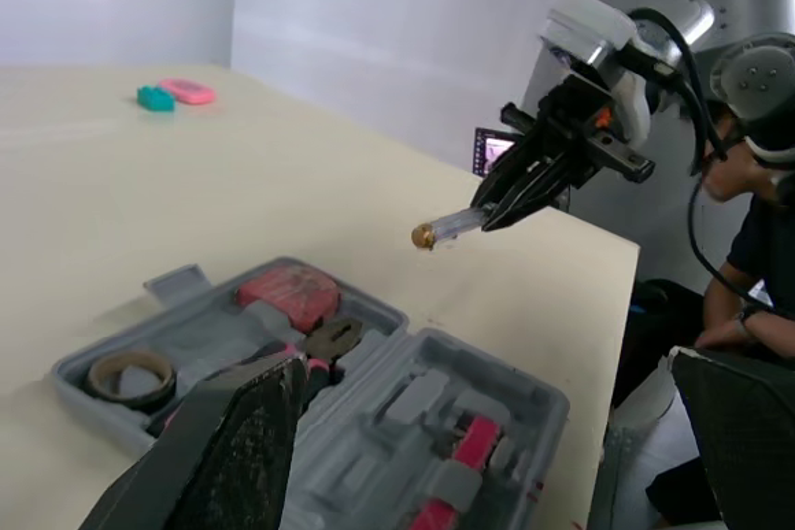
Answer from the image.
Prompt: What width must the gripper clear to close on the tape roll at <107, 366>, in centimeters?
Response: 4.2

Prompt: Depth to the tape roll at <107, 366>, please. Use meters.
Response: 0.268

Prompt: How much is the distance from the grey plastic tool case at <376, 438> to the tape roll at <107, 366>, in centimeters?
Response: 14.0

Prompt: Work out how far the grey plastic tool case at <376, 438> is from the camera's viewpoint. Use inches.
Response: 11.2

